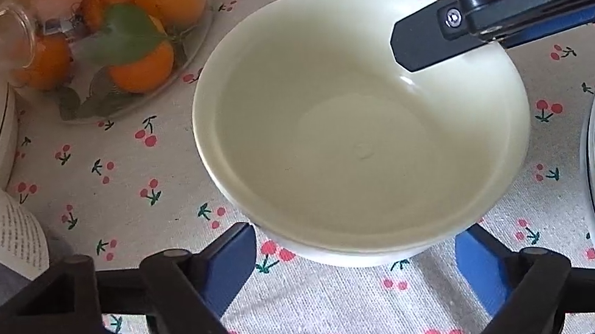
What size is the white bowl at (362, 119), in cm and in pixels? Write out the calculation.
Real size ≈ 8.1 cm
Opposite edges: (276, 241), (437, 8)
Size in the image = sqrt((437 - 276)^2 + (241 - 8)^2) = 283 px
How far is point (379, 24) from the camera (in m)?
0.177
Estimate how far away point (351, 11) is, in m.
0.174
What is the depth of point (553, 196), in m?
0.184
